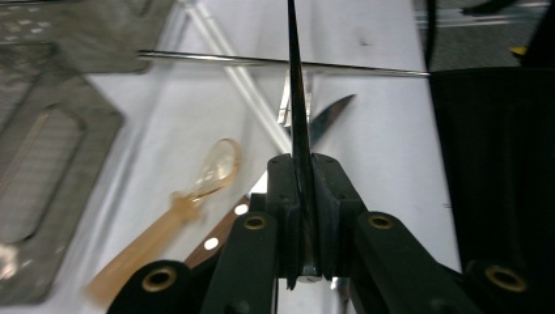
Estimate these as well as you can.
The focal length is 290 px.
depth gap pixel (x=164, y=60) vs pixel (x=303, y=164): 16.1 cm
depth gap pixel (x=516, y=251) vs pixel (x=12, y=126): 4.5 cm
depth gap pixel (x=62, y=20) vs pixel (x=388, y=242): 15.0 cm
